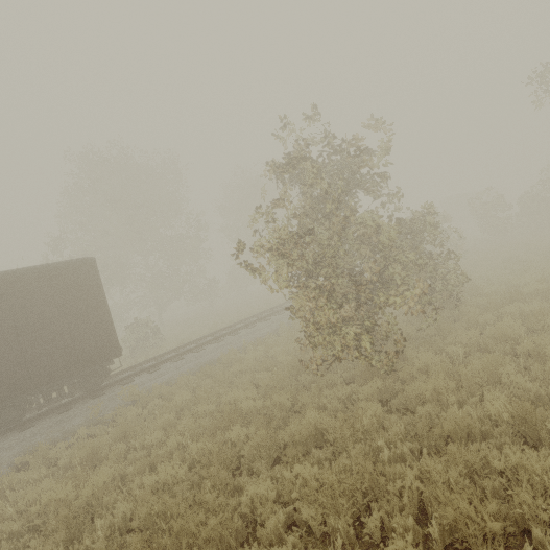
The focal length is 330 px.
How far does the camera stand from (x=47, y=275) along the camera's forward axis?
36.4ft

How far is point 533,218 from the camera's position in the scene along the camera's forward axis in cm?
2490

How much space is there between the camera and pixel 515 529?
3.45 metres

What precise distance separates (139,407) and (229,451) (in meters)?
5.51

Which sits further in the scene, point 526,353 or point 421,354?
point 421,354

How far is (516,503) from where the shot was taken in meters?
3.66

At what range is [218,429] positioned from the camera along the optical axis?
7573 mm

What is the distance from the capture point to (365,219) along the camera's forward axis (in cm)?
893

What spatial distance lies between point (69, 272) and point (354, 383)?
32.4 feet

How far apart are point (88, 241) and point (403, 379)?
28830 millimetres

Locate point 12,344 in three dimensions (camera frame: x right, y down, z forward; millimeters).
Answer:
(-7844, 2062, 10271)

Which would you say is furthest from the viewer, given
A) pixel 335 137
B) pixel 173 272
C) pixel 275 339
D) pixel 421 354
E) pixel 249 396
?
pixel 173 272

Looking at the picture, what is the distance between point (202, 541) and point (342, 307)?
16.9ft

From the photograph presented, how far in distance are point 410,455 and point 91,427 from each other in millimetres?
8854

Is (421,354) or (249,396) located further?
(249,396)

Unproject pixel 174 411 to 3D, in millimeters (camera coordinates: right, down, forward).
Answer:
(-2731, 3718, 9383)

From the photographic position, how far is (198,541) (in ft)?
13.9

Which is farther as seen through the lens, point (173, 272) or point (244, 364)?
point (173, 272)

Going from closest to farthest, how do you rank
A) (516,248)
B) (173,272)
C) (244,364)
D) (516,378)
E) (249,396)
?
(516,378), (249,396), (244,364), (516,248), (173,272)

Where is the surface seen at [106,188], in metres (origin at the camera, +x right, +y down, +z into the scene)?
(-13.06, -6.80, 26.05)

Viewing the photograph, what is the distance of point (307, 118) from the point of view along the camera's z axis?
10.2 meters

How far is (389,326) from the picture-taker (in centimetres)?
812

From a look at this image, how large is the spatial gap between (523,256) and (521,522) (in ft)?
52.6
